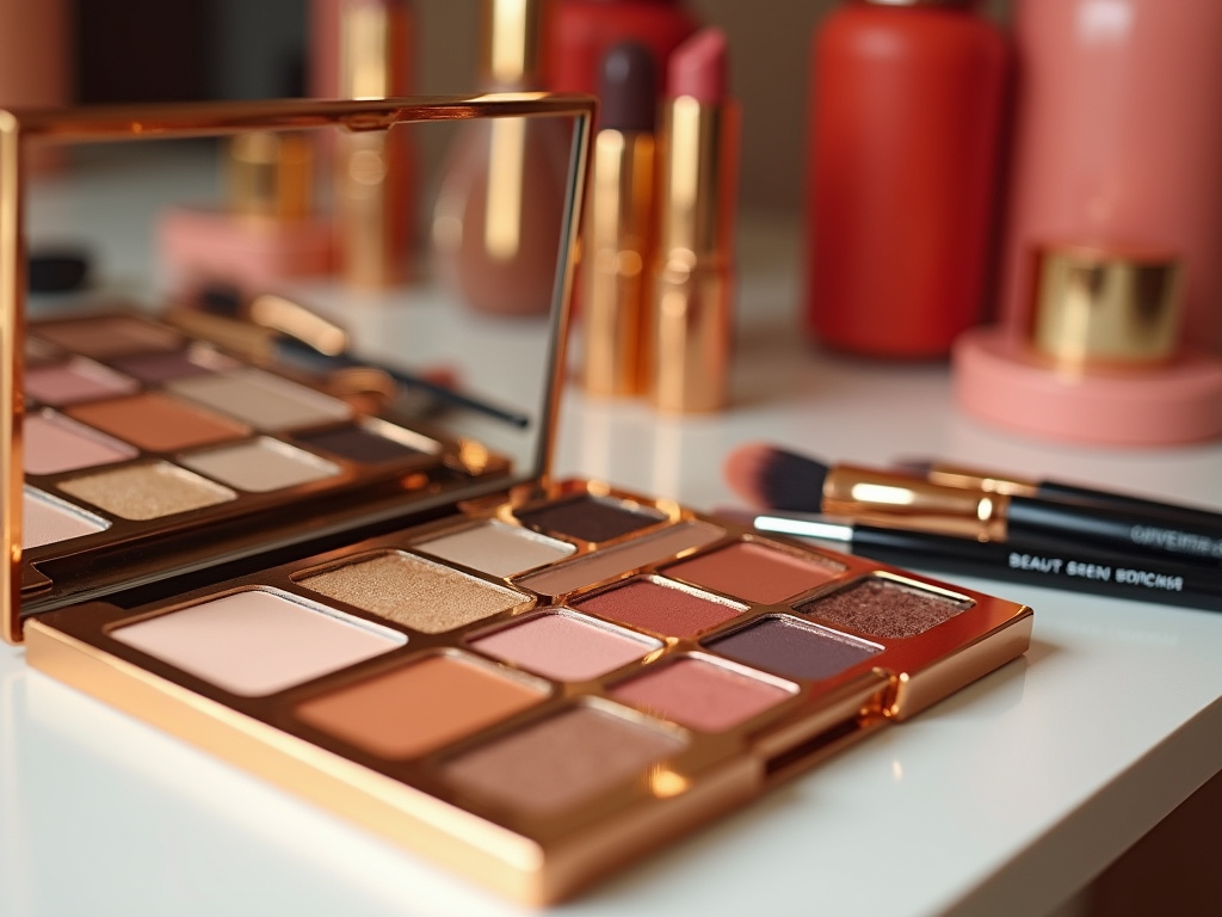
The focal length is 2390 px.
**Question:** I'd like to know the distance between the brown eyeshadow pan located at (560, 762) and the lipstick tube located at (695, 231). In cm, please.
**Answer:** Roughly 18.8 centimetres.

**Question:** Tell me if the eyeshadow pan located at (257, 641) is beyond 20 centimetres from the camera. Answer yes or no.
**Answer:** Yes.

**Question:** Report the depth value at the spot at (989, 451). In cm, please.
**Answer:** Roughly 46.3 centimetres.

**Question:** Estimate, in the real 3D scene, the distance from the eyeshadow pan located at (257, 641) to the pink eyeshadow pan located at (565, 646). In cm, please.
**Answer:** Roughly 4.2 centimetres.

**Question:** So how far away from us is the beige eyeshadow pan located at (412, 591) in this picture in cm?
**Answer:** Roughly 34.8 centimetres.

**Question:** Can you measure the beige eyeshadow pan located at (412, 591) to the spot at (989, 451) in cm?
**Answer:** Roughly 15.5 centimetres.

